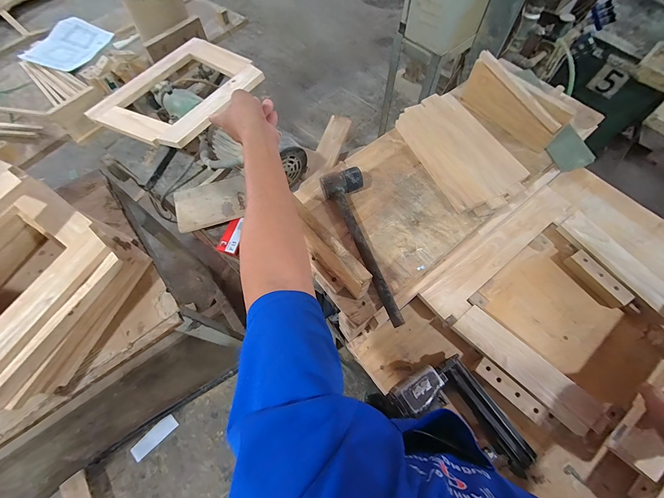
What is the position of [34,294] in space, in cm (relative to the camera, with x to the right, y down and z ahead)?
(-61.9, 9.5, 58.7)

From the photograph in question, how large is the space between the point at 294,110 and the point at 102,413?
89.63 inches

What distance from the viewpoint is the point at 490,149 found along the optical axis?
23.60 inches

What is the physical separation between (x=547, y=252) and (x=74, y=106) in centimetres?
152.2

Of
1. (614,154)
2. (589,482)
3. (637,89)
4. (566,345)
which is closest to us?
(589,482)

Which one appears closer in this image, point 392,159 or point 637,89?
point 392,159

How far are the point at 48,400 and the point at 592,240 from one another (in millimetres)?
1324

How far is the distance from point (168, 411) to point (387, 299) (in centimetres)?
141.9

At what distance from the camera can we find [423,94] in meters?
1.162

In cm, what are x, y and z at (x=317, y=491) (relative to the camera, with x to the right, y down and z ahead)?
(-0.8, 12.9, 15.0)

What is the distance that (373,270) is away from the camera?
1.698 ft

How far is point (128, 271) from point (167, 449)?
3.632 feet

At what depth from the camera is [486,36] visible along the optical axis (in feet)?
3.347

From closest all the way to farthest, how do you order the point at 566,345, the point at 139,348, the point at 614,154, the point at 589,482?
the point at 589,482 < the point at 566,345 < the point at 139,348 < the point at 614,154

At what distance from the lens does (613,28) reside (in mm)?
1200

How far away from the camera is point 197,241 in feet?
5.491

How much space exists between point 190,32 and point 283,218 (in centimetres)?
117.4

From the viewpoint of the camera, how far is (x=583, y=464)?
52.0cm

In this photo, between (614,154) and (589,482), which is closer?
(589,482)

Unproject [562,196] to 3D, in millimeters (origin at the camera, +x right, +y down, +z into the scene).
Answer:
(601, -136, 736)

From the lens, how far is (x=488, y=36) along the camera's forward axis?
40.06 inches

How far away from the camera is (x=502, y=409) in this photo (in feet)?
1.802

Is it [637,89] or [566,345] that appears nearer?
[566,345]
